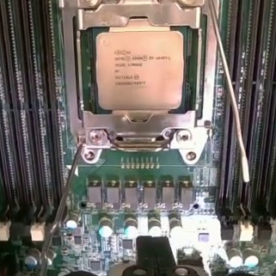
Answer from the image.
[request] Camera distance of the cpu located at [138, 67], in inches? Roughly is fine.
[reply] Depth: 7 in.
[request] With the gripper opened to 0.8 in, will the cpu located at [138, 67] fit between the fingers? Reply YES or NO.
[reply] NO
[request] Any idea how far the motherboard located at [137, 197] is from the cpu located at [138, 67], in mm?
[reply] That's roughly 73 mm.
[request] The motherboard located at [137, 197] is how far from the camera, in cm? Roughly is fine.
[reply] Roughly 19 cm.
